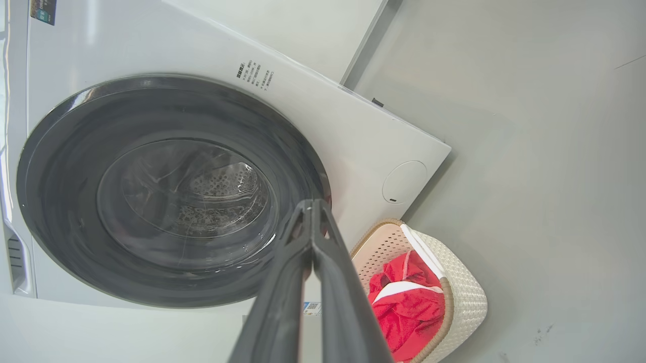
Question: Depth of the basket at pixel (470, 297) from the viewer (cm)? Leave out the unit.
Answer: 40.3

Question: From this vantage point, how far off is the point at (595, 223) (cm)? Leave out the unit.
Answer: 34.2

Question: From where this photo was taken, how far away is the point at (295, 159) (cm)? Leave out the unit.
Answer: 43.4

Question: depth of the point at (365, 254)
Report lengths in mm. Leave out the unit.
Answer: 561

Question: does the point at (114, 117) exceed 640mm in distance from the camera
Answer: No

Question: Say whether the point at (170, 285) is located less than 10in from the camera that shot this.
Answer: No

